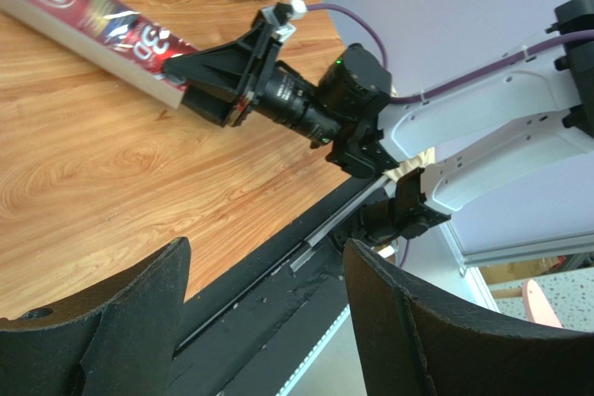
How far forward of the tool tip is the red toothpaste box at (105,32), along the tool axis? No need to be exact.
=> 27 cm
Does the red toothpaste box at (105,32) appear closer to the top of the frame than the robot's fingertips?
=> yes
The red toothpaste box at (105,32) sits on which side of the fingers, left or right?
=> left
